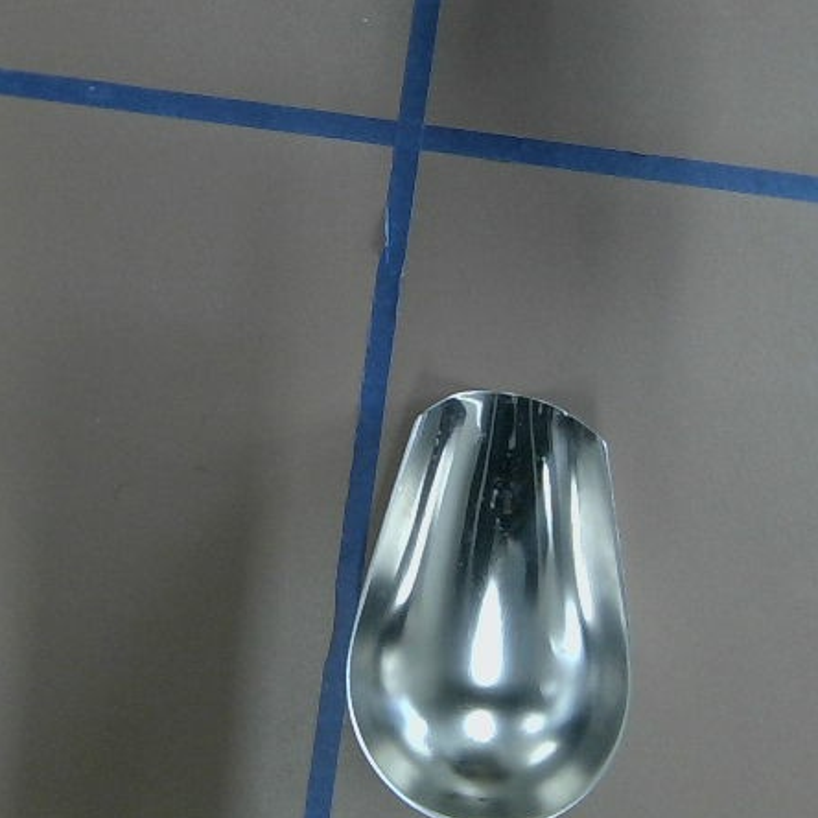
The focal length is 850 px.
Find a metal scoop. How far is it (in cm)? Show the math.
Position in the image: (490, 623)
Edge pixels: (360, 607), (625, 607)
Apparent span = 625 − 360 = 265 px
True span ≈ 9.8 cm
Distance from the camera = focal length × true span ÷ apparent span = 850 × 9.8 ÷ 265 = 31.4 cm
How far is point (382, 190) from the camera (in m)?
0.33
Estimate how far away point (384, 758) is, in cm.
31.2
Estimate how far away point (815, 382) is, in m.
0.33
